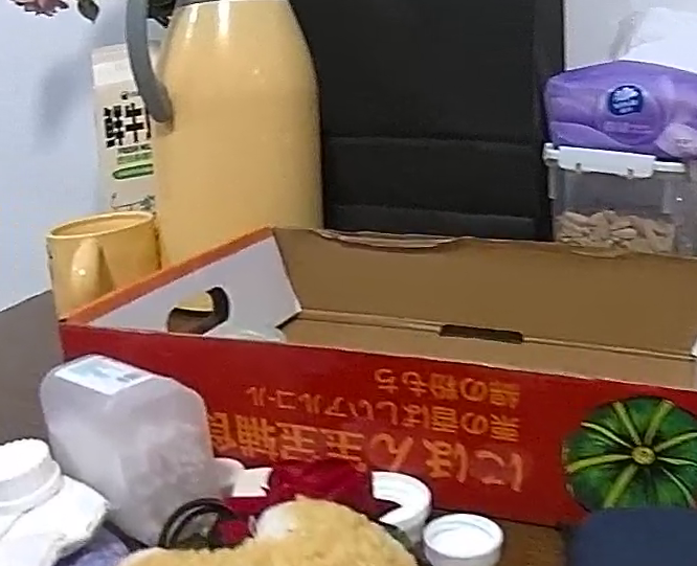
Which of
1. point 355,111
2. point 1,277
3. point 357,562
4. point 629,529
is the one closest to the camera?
point 357,562

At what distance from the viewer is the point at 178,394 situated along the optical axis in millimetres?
306

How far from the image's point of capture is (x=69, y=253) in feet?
1.98

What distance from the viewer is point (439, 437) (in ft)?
1.01

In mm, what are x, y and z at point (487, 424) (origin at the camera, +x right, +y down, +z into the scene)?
(54, 55, 298)

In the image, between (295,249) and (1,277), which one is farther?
(1,277)

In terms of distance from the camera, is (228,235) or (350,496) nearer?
(350,496)

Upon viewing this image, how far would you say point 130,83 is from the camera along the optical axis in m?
0.71

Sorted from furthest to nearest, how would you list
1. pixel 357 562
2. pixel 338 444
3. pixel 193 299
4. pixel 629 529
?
pixel 193 299, pixel 338 444, pixel 629 529, pixel 357 562

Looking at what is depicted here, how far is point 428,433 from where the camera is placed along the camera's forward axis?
0.31 m

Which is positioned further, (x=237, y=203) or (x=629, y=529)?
(x=237, y=203)

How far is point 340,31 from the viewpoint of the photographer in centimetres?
68.6

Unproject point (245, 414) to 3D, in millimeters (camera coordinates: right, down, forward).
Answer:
(-47, 58, 346)

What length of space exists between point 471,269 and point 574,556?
29.2cm

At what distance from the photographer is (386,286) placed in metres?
0.55

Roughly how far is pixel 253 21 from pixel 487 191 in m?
0.24

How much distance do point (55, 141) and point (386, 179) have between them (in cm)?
55.2

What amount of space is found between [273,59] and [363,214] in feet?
0.59

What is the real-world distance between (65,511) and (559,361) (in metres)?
0.32

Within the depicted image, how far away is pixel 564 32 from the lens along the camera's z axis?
688 millimetres

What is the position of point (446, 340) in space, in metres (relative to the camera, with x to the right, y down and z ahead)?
(0.066, 0.039, 0.526)

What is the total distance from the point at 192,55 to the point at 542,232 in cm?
31.7

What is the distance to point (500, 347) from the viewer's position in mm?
509
